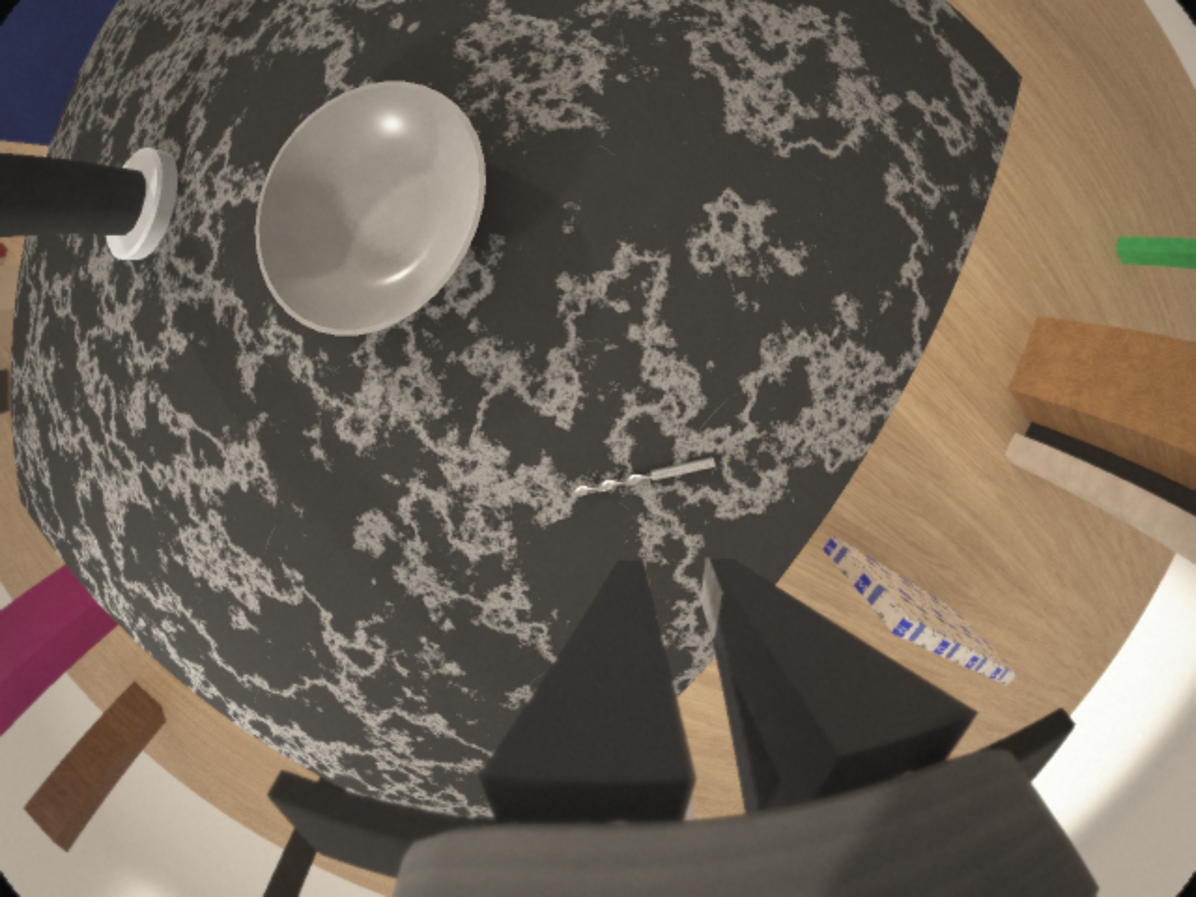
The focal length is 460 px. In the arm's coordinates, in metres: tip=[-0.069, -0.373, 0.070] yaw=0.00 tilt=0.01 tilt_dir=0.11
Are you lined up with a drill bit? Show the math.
Drill bit: pixel (651, 475)
Spot straight below the gripper: (635, 440)
Offset right in the picture ≈ 0.010 m
Offset up in the picture ≈ -0.019 m
Picture right, in the arm's axes = (cos(yaw), sin(yaw)) = (cos(0.00), sin(0.00)) = (1.000, 0.000)
Picture up, in the arm's axes = (-sin(yaw), cos(yaw)) = (0.000, 1.000)
Move = offset right × picture right + offset up × picture up = 0.010 × (1.000, 0.000) + (-0.019) × (0.000, 1.000) = (0.010, -0.019) m
New position = tip + move = (-0.069, -0.373) + (0.010, -0.019) = (-0.059, -0.392) m
Length of the move = √(0.010² + (-0.019)²) = 0.021 m
Lined up (within 0.02 m)? 0.021 ≥ 0.02, so no
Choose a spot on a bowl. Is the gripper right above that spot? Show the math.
Bowl: pixel (370, 208)
Spot straight below the gripper: (635, 440)
Offset right in the picture ≈ -0.147 m
Offset up in the picture ≈ 0.135 m
Picture right, in the arm's axes = (cos(yaw), sin(yaw)) = (cos(0.00), sin(0.00)) = (1.000, 0.000)
Picture up, in the arm's axes = (-sin(yaw), cos(yaw)) = (0.000, 1.000)
Move = offset right × picture right + offset up × picture up = -0.147 × (1.000, 0.000) + 0.135 × (0.000, 1.000) = (-0.147, 0.135) m
New position = tip + move = (-0.069, -0.373) + (-0.147, 0.135) = (-0.216, -0.238) m
Length of the move = √((-0.147)² + 0.135²) = 0.200 m
Lined up (within 0.02 m)? 0.200 ≥ 0.02, so no
